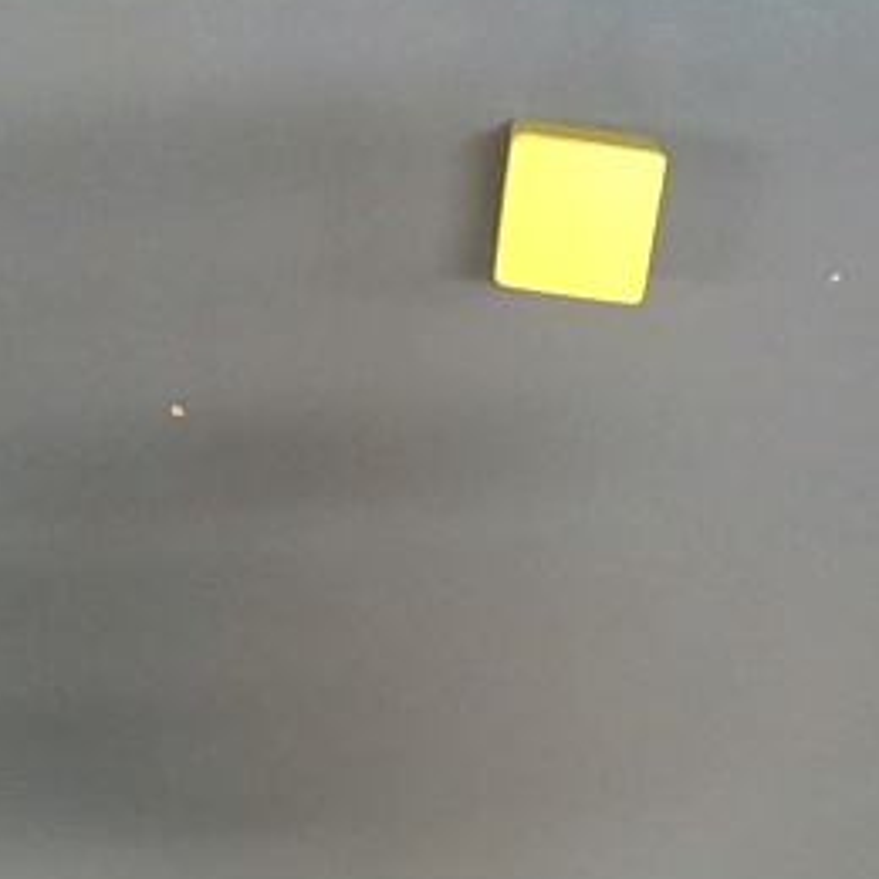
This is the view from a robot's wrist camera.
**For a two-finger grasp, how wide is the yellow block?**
5 centimetres

